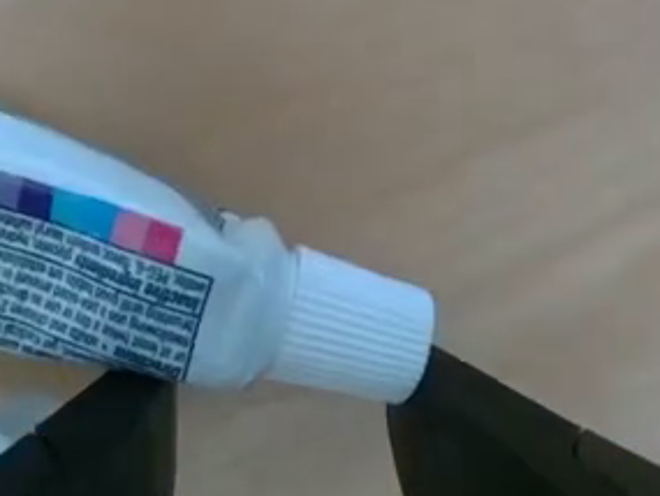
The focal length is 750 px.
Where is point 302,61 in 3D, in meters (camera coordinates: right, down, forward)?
(-0.004, -0.024, 0.098)

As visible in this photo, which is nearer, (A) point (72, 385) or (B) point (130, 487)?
(B) point (130, 487)

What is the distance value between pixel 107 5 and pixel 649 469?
0.255ft

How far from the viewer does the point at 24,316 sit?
3.32 inches

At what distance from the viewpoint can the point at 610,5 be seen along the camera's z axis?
105mm

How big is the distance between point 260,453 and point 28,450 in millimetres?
50

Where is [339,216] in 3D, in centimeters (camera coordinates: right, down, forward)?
(0.1, -0.4, 10.5)

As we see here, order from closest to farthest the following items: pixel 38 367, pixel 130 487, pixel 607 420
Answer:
pixel 130 487
pixel 38 367
pixel 607 420

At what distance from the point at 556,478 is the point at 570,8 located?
63 millimetres

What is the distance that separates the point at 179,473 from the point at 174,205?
4.5 cm

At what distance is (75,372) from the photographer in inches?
4.04

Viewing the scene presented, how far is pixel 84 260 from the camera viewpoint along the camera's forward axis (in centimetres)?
8.4

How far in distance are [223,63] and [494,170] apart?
0.131ft

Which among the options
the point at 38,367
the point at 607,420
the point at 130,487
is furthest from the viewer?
the point at 607,420

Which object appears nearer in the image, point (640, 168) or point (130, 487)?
point (130, 487)

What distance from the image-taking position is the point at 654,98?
0.110m

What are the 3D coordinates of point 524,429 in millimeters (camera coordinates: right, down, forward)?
(19, 18, 79)

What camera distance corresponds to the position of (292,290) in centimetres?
9.1

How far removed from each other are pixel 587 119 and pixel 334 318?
0.151ft

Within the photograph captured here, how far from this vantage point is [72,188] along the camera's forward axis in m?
0.082

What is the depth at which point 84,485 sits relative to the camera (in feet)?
0.203

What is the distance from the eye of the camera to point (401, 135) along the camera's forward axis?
0.340 feet

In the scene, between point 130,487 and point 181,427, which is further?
point 181,427
